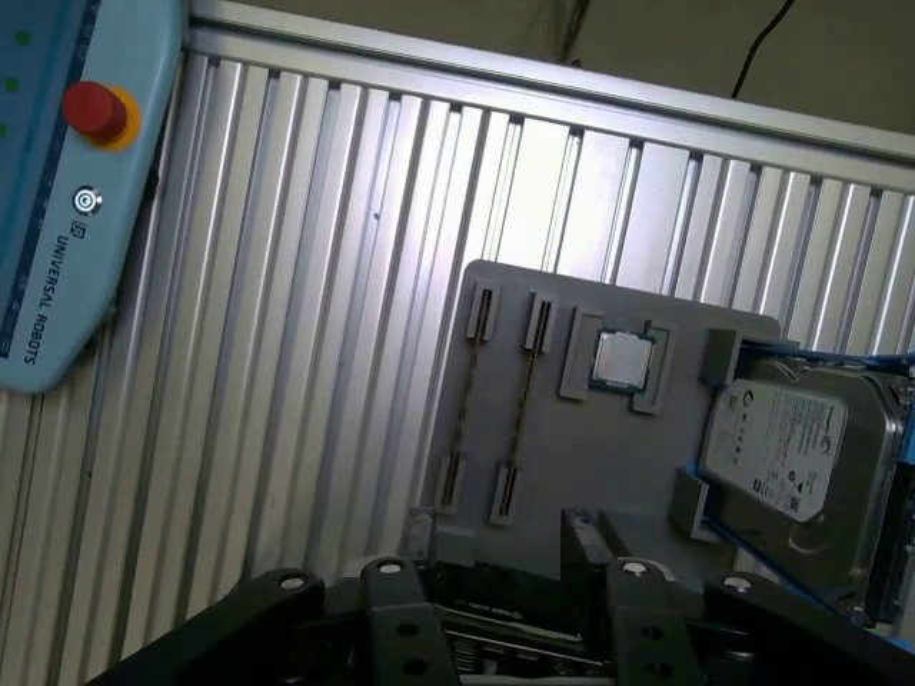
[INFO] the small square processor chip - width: 33 mm
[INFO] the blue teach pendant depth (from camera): 328 mm
